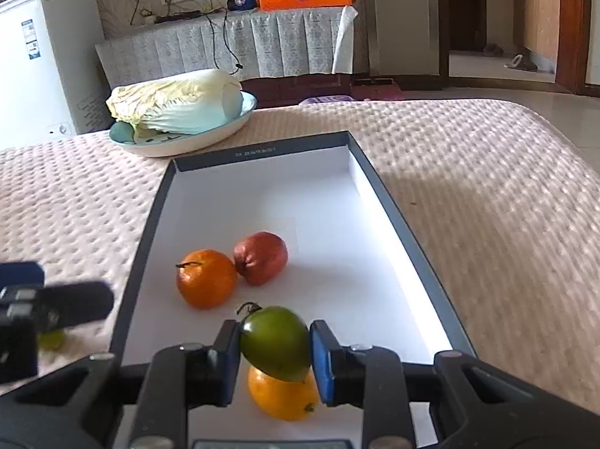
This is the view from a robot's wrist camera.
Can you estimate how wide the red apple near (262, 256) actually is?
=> About 1.4 in
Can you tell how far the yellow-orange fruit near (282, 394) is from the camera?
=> About 6.9 in
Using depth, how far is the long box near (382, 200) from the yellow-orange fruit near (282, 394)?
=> About 6.5 in
